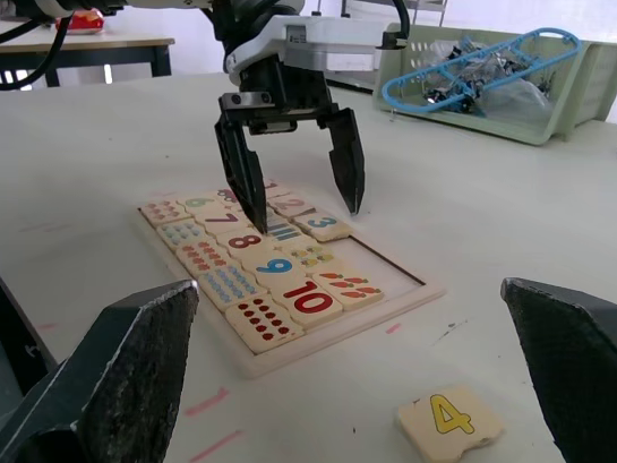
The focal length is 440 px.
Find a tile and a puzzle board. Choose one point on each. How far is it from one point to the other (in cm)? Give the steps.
Tile: pixel (447, 423), depth ≈ 17.2 cm
Puzzle board: pixel (303, 285), depth ≈ 24.8 cm
Difference across the image ≈ 7.6 cm
Depth difference = 24.8 − 17.2 = 7.6 cm
Distance = √(difference across the image² + depth difference²) = √(7.6² + 7.6²) = 10.7 cm
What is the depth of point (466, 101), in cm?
60.1
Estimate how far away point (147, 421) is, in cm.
7.3
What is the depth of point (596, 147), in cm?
52.7
